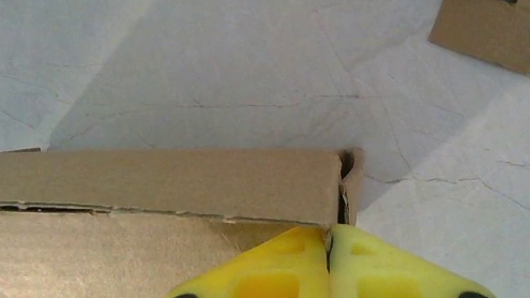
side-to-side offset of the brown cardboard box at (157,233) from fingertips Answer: left: 8.4 centimetres
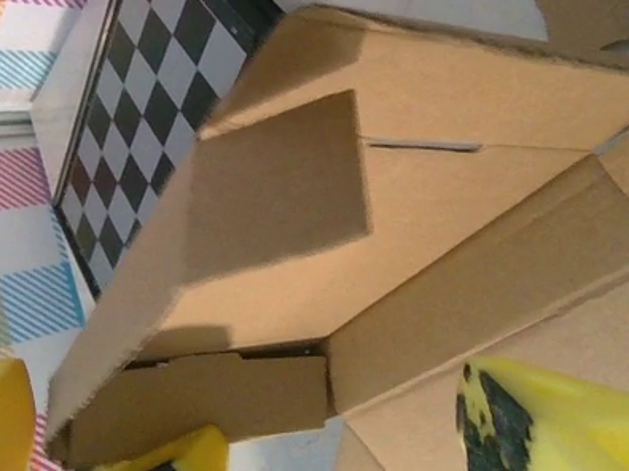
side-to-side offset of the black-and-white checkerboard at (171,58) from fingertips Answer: left: 5.0 centimetres
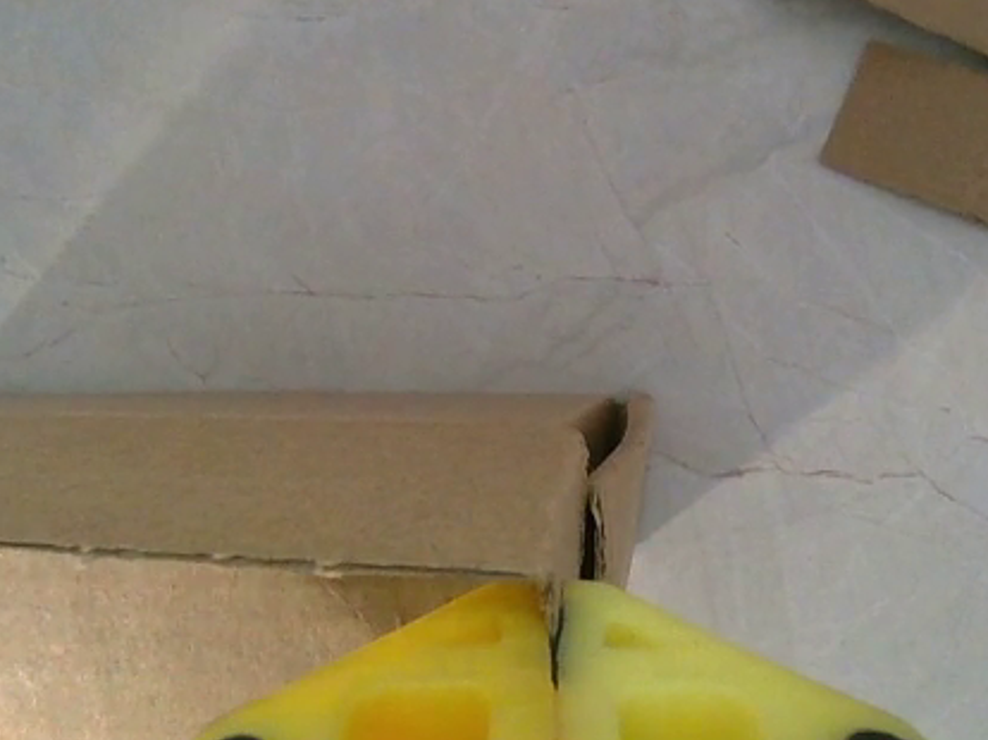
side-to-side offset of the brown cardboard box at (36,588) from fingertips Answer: left: 5.8 centimetres
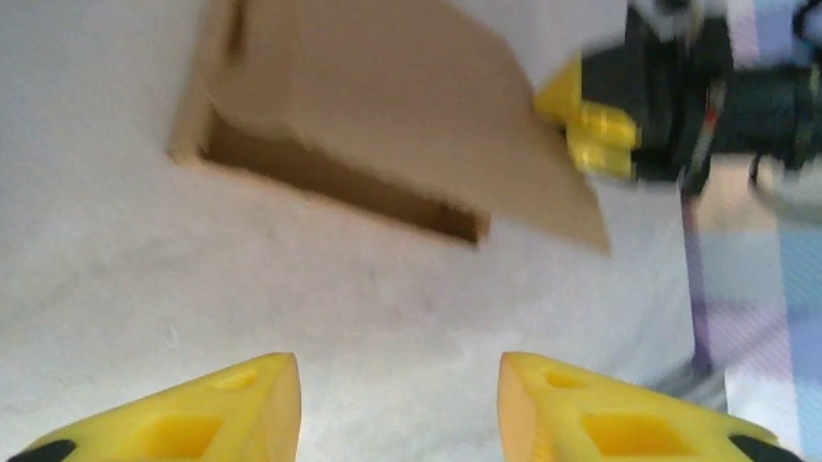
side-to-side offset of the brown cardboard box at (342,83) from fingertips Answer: left: 2.1 centimetres
